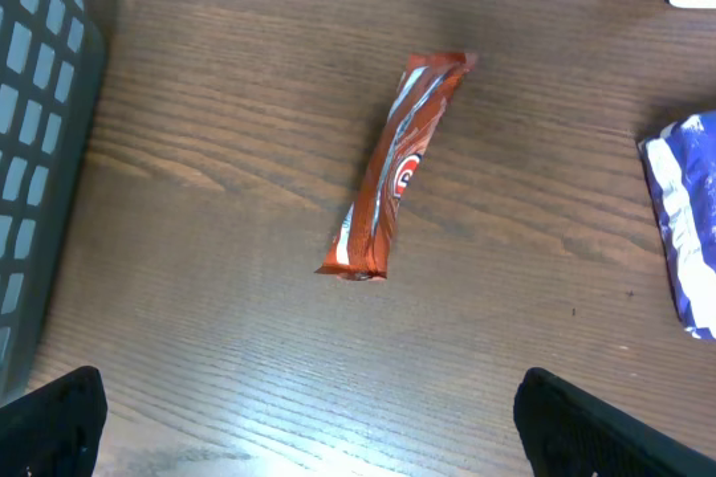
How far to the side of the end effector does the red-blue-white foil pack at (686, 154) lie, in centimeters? Compared with the fingertips, the red-blue-white foil pack at (686, 154) sits off to the side by 24.2 cm right.
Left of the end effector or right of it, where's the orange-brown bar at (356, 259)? The side of the gripper that the orange-brown bar at (356, 259) is on is the right.
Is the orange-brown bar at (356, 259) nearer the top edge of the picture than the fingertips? Yes.
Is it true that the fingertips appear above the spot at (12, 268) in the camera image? No.
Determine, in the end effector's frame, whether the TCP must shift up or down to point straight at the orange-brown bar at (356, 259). To aim directly at the orange-brown bar at (356, 259), the end effector must shift, in its own frame, down.
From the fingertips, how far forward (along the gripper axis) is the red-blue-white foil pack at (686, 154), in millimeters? Projected onto the approach axis, the distance from the fingertips to the red-blue-white foil pack at (686, 154) comes to 199 mm.
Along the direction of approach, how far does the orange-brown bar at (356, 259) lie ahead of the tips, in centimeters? To be level with the orange-brown bar at (356, 259), the gripper must still advance 16.5 cm.
